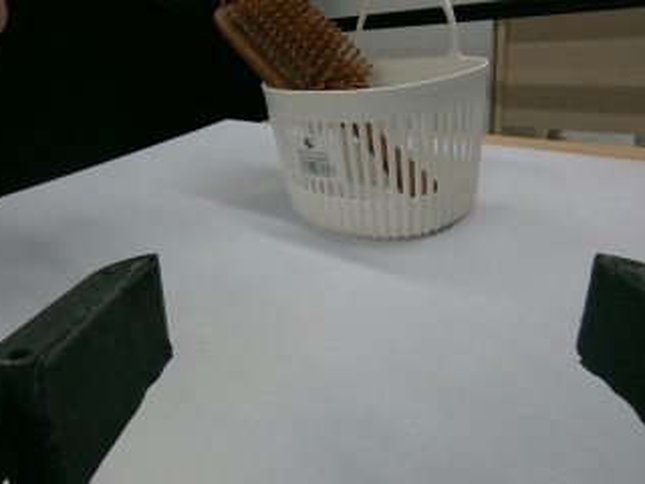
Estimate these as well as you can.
The distance separating the small white slatted basket located at 390,142 and the brown wooden hairbrush located at 295,41 is roughly 12.3cm.
Relative to the camera, the brown wooden hairbrush located at 295,41 sits at a depth of 32.2cm.
Between the small white slatted basket located at 390,142 and the point at 551,122, the more distant from the lens is the point at 551,122.
Of the point at 71,374 and the point at 7,319, the more distant from the viewpoint is the point at 7,319.
In this image, the depth of the point at 297,160 is roughly 30.0cm.
